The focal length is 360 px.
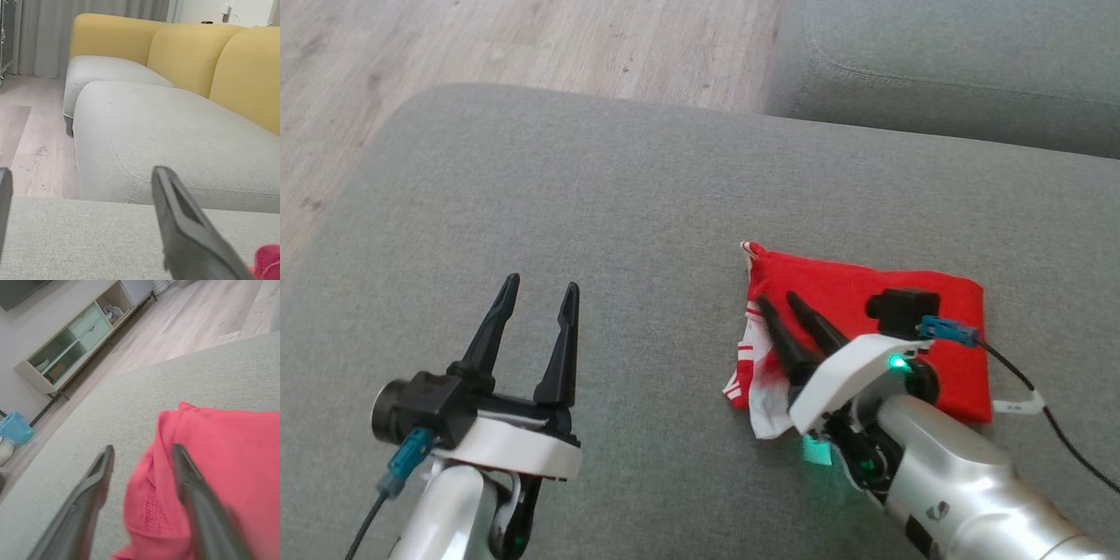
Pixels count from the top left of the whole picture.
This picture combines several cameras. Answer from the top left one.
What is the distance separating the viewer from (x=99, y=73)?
185.9 cm

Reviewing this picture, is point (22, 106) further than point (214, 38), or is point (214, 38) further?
point (22, 106)

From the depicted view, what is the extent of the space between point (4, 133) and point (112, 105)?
33.90 inches

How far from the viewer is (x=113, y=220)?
0.417 m

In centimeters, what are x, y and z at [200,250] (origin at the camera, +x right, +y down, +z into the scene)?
(1.3, 2.3, 7.8)

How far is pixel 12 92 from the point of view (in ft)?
8.776

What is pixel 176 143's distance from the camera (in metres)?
0.817

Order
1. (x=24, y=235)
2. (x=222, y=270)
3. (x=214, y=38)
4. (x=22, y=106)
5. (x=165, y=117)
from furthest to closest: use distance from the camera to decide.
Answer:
(x=22, y=106) → (x=214, y=38) → (x=165, y=117) → (x=24, y=235) → (x=222, y=270)

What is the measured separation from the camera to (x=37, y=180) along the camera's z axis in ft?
4.317

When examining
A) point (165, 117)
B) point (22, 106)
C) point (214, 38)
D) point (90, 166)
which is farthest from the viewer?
point (22, 106)

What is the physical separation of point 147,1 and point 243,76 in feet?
8.064

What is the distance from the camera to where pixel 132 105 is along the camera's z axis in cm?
111.2

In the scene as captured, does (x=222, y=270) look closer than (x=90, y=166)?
Yes

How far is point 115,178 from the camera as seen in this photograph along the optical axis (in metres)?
0.708

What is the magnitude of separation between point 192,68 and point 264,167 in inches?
49.96

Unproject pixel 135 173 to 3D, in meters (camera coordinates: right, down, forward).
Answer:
(-0.011, 0.062, 0.686)

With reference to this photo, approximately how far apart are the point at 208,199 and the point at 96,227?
33.2 cm

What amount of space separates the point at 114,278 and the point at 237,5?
229.0cm

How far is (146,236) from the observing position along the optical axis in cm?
38.7

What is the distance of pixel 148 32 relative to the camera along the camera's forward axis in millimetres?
2833

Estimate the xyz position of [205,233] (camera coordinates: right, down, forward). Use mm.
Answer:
(14, 21, 82)

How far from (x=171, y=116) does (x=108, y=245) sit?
0.700 metres
